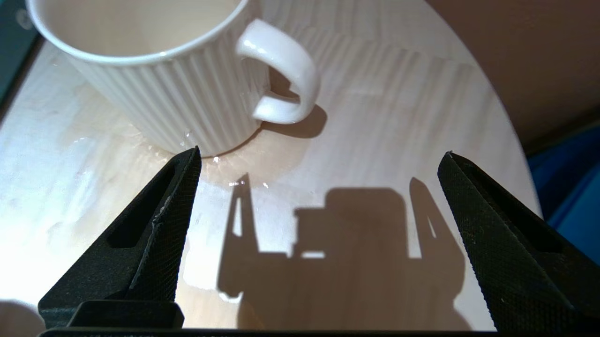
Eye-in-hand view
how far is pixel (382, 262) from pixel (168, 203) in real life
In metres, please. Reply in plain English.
It's about 0.139 m.
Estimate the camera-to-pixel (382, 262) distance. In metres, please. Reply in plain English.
It's 0.181 m away.
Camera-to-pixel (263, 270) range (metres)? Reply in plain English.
0.178 m from the camera.
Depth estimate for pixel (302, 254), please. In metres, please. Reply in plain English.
Pixel (302, 254) sits about 0.182 m away.
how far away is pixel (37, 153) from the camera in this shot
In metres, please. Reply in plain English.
Somewhere near 0.201 m.
